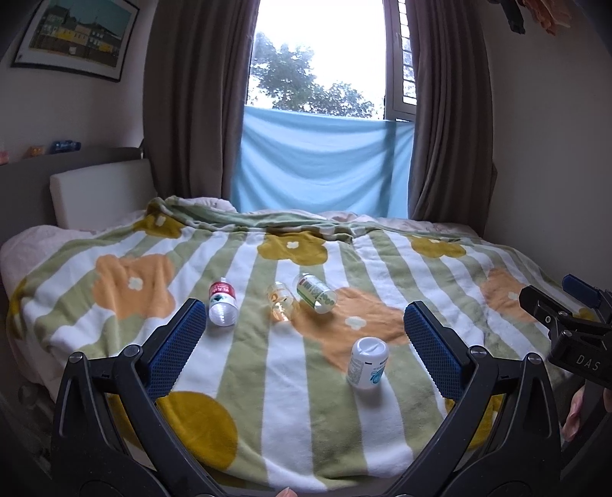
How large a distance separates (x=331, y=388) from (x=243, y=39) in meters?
1.46

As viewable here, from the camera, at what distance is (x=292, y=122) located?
1245 mm

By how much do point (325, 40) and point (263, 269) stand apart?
1.40m

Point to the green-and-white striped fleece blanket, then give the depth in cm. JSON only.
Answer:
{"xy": [291, 401], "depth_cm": 29.5}

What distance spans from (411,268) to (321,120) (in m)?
0.98

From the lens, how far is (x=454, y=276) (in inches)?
25.63

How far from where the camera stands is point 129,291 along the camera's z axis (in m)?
0.44

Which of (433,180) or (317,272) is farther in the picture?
(433,180)

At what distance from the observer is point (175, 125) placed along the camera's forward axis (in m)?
1.04

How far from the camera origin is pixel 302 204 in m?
1.39

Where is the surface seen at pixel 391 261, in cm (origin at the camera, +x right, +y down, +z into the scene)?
(28.3, 8.9, 74.3)

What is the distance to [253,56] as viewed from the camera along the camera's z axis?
1106 millimetres

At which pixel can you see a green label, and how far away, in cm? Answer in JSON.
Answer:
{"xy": [316, 293], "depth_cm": 51.1}

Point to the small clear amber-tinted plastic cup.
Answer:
[280,306]

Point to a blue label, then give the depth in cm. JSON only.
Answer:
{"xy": [376, 376], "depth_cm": 31.9}

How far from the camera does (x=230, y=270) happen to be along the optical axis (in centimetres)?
65.5

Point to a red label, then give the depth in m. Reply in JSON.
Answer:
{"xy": [222, 303], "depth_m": 0.441}

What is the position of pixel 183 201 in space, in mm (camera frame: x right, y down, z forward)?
(-517, -141, 888)

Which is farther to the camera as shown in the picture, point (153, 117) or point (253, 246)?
point (153, 117)

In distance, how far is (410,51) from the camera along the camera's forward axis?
1.07m

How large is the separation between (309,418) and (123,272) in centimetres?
56.0

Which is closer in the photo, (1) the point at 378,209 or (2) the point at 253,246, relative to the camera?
(2) the point at 253,246
